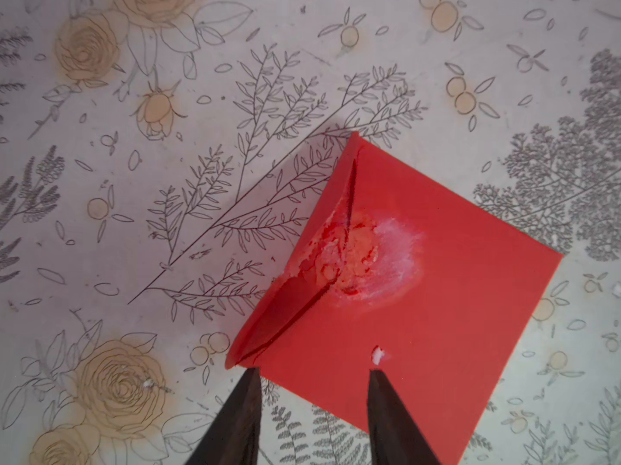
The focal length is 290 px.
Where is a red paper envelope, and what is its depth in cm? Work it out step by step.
Pixel: (411, 275)
Endpoints: (338, 416), (451, 192)
Size in the image = sqrt((451 - 338)^2 + (416 - 192)^2) = 251 px
Physical size ≈ 10.6 cm
Depth = focal length * physical size / size in the image = 290 * 10.6 / 251 = 12.2 cm
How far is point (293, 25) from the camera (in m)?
0.123
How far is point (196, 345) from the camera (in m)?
0.129
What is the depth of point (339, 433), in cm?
13.3
